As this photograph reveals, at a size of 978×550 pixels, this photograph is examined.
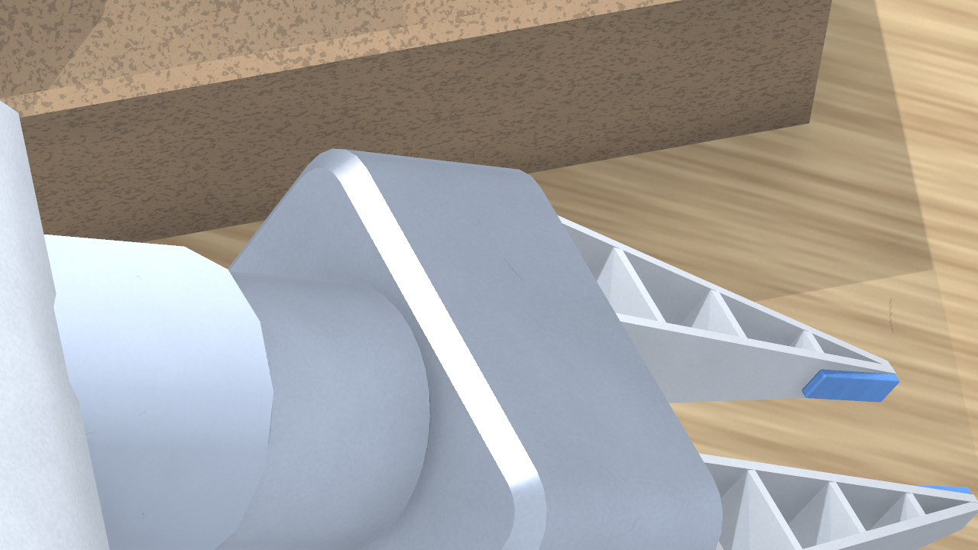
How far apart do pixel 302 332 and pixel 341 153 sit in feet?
0.191

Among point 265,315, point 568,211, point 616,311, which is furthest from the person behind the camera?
point 568,211

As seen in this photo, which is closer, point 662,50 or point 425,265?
point 425,265

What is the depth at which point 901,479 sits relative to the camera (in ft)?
3.193

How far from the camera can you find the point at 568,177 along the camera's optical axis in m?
0.999

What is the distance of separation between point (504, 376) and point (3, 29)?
1.255 ft

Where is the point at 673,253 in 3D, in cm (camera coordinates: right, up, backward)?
(5.1, 0.6, -99.2)

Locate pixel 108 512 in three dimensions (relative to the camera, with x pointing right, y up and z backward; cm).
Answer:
(-6.5, -4.1, -61.4)

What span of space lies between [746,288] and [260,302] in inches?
14.18

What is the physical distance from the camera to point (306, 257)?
0.695 metres

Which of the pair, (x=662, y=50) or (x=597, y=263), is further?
(x=662, y=50)

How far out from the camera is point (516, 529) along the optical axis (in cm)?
65.0

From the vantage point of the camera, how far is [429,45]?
2.900 feet

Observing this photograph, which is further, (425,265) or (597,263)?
(597,263)

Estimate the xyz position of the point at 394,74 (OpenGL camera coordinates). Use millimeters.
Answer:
(-24, 50, -900)

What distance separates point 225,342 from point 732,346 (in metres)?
0.170

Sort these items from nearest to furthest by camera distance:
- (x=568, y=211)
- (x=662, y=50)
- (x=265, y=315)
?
(x=265, y=315)
(x=662, y=50)
(x=568, y=211)

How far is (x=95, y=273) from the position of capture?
0.619 metres

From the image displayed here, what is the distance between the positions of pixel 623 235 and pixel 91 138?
16.5 cm

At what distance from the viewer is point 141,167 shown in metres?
0.935

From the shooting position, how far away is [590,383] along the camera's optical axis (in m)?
0.682

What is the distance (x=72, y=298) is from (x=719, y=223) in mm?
408

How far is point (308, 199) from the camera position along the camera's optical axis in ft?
2.281
